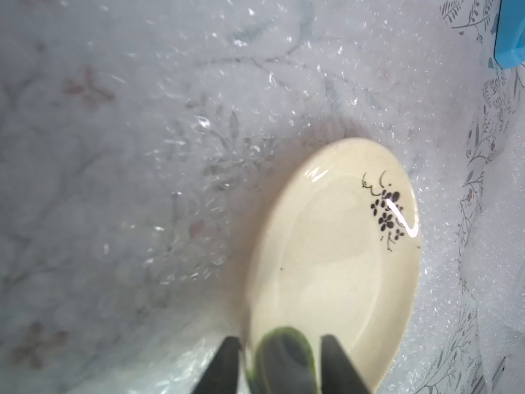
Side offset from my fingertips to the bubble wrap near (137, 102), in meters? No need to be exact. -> 0.05 m left
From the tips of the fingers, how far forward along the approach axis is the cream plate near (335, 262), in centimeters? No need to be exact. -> 5 cm
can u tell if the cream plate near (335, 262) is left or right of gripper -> right
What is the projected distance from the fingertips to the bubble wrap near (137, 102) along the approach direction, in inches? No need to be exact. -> 1 in
